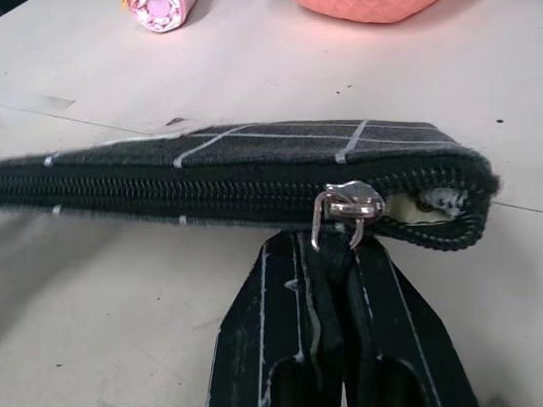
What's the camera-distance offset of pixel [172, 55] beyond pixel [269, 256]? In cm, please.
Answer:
24.7
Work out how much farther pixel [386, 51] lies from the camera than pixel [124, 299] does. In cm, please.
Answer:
8.2
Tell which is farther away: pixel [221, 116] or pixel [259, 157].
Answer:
pixel [221, 116]
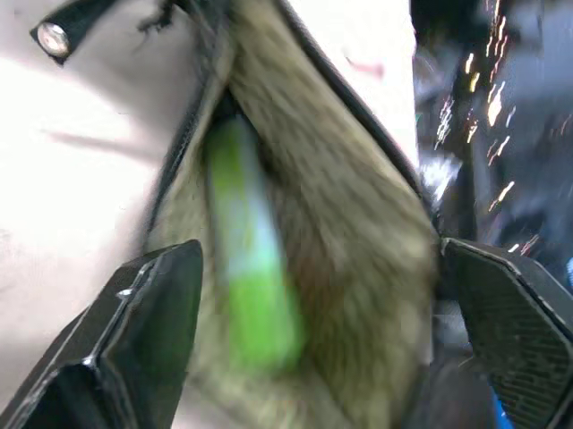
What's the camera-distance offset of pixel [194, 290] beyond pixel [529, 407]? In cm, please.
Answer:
2.9
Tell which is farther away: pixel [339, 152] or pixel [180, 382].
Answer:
pixel [339, 152]
